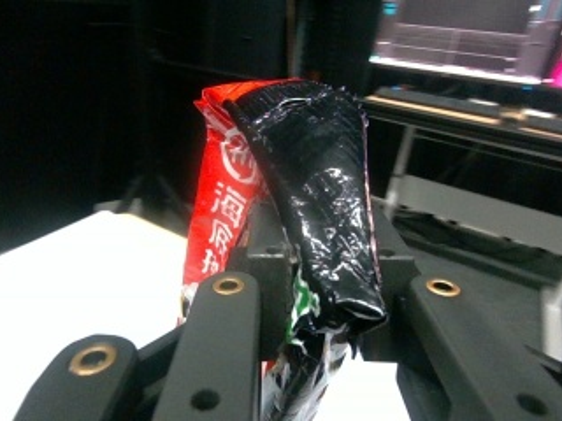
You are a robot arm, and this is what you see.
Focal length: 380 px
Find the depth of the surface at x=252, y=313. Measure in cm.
6.5
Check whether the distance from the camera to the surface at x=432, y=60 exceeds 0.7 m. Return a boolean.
true
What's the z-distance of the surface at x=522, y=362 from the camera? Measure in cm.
5.5
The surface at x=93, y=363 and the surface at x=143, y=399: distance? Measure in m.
0.010
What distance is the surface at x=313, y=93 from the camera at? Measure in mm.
103
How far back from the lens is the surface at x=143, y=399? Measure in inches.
2.4
